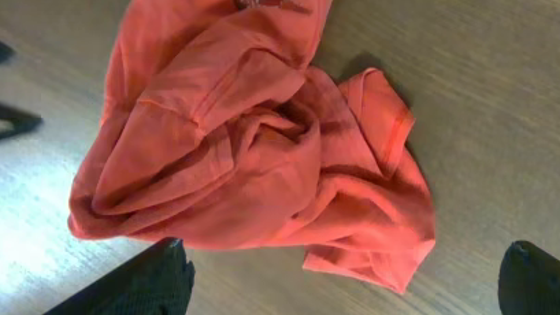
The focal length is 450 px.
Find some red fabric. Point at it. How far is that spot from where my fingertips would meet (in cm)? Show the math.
Where the fingertips would meet: at (343, 263), depth ~ 9.5 cm
Red fabric: at (248, 156), depth ~ 32.1 cm
Ahead = object depth - fingertip depth = 32.1 - 9.5 = 22.6 cm
Right of the fingertips ~ -6.9 cm
Down from the fingertips ~ 0.6 cm
Total distance = sqrt(ahead**2 + right**2 + down**2) = sqrt(22.6**2 + (-6.9)**2 + 0.6**2) = 23.6 cm
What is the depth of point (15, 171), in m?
0.463
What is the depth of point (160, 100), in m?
0.305
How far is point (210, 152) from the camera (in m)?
0.311
